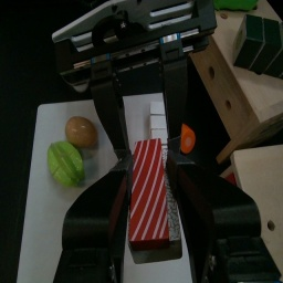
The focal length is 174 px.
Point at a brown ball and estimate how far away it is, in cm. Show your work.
Location: (80, 132)
Endpoints: (65, 132), (96, 132)
Apparent size = 96 - 65 = 31 px
Physical size ≈ 5.4 cm
Distance = focal length · physical size / apparent size = 174 · 5.4 / 31 = 30.3 cm
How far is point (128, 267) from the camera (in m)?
0.257
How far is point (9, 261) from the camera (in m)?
0.256
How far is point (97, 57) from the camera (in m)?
0.149
